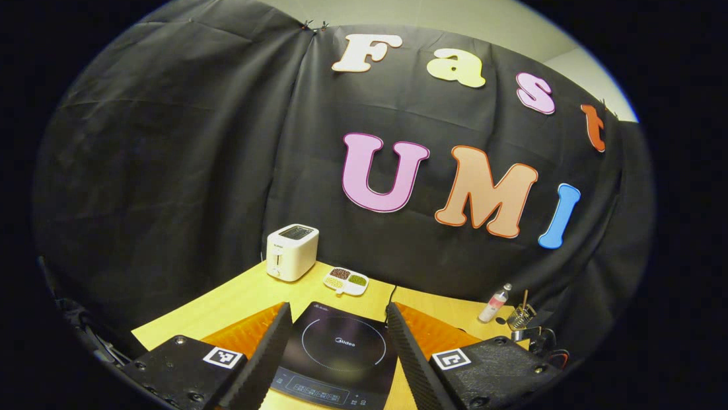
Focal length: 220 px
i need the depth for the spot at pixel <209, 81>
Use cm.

43.5 cm

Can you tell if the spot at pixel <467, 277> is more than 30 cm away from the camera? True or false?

true

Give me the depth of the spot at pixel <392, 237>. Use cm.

74.8 cm

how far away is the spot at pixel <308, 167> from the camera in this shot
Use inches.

30.6 in

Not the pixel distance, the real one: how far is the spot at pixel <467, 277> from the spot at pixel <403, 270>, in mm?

256 mm

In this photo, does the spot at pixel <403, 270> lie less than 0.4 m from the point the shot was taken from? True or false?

false

